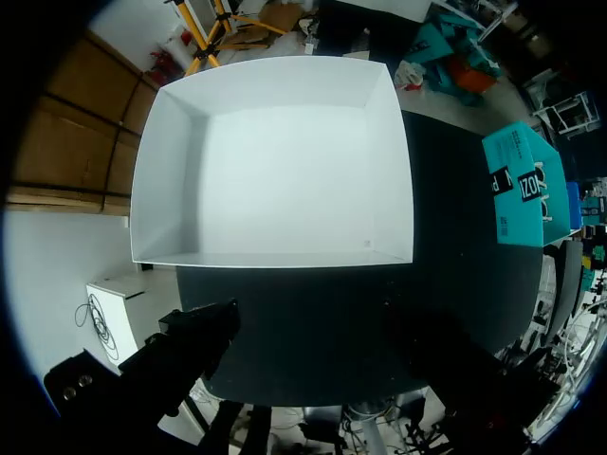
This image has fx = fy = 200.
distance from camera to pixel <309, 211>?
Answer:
34.2 cm
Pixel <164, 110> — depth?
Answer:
23.0 cm
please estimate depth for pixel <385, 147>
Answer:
26.6 cm
